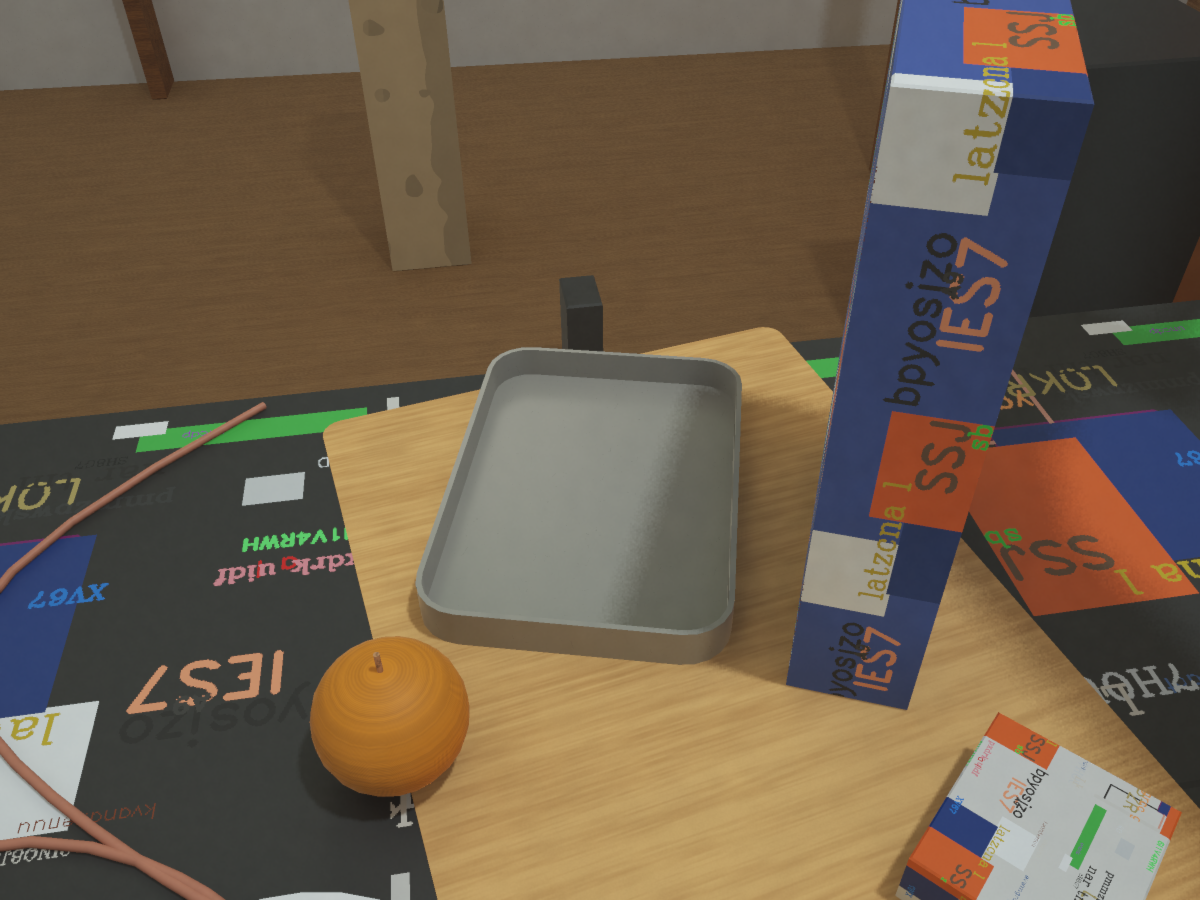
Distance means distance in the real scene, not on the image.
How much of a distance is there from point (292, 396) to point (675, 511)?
0.837ft

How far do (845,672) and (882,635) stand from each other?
3.1 cm

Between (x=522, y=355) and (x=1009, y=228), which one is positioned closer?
(x=1009, y=228)

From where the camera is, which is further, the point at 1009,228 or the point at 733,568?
the point at 733,568

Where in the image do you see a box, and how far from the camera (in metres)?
[934,323], 0.334 metres

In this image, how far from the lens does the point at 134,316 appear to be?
2.41m

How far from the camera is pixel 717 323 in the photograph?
2.36m

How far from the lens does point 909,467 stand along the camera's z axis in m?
0.37

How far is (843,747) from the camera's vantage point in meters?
0.45

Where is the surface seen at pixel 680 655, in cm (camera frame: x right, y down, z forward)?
(3.7, 9.5, 47.6)

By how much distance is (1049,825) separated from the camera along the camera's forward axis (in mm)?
386

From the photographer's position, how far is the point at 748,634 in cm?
49.4

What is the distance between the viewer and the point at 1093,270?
167.6cm

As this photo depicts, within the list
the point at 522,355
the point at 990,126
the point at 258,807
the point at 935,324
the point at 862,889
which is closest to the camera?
the point at 990,126

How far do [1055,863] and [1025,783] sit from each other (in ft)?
0.11

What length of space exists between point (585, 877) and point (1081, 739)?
0.22m

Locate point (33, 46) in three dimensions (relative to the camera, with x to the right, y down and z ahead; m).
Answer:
(-1.859, -1.324, 3.388)

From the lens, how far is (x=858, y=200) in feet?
9.21
